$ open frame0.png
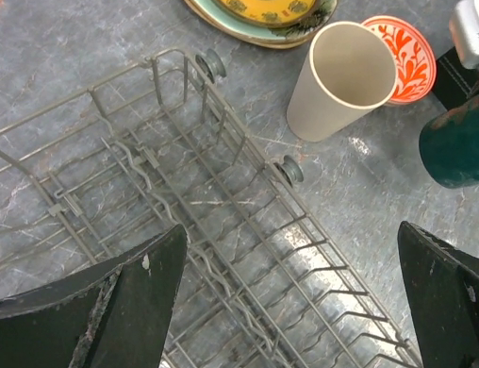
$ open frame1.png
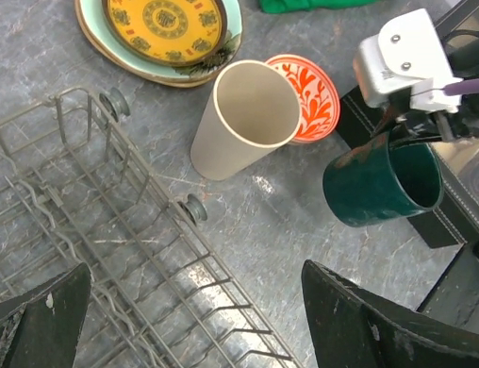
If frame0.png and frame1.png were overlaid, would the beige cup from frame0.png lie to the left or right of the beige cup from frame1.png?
right
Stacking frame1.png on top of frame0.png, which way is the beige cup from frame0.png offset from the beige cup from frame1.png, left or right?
right
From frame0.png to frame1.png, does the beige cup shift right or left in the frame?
left
